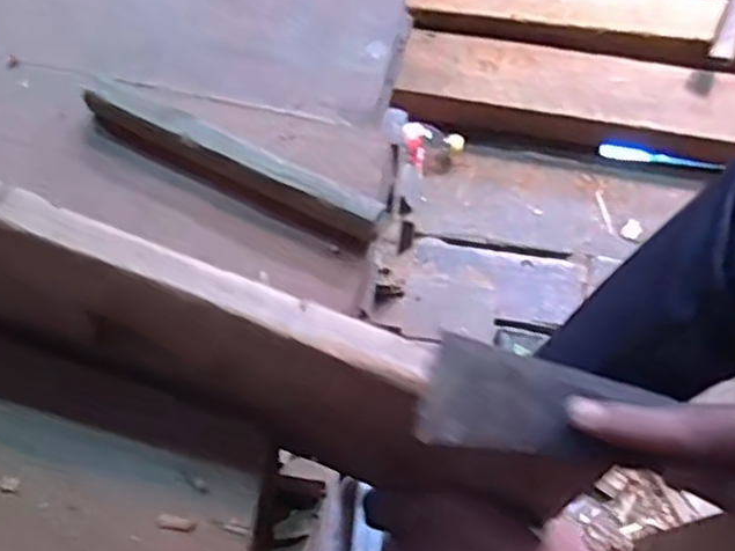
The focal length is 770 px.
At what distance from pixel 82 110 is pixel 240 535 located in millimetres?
268

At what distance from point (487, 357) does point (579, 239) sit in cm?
93.5

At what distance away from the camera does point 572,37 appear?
125.4 centimetres

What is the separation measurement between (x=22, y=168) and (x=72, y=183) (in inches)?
1.26

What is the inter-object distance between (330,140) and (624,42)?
0.934m

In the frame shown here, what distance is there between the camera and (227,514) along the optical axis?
0.362 meters

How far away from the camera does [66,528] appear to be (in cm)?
35.9

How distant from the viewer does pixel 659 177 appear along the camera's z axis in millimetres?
1266

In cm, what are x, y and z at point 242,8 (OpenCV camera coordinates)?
(-8.0, -16.8, 49.9)

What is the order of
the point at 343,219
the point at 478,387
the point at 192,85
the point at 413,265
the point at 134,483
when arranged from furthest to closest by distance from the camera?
the point at 413,265 → the point at 192,85 → the point at 343,219 → the point at 134,483 → the point at 478,387

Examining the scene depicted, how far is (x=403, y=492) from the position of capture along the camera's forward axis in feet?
1.288

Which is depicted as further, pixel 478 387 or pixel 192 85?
pixel 192 85

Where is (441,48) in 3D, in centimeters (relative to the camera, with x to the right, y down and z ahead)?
(11.2, -35.0, 124.3)

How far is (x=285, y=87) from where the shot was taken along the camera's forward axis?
0.472m

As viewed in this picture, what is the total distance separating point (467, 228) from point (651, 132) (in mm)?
306

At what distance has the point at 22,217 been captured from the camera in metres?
0.334

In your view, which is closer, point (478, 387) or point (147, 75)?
point (478, 387)

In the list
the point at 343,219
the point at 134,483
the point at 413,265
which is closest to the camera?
the point at 134,483

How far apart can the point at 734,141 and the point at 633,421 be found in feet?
3.444

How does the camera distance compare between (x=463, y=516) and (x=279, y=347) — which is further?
(x=463, y=516)

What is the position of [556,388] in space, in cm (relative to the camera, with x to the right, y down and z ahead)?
(7.5, 4.6, 31.6)

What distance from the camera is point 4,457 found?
0.371 metres

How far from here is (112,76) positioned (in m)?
0.470
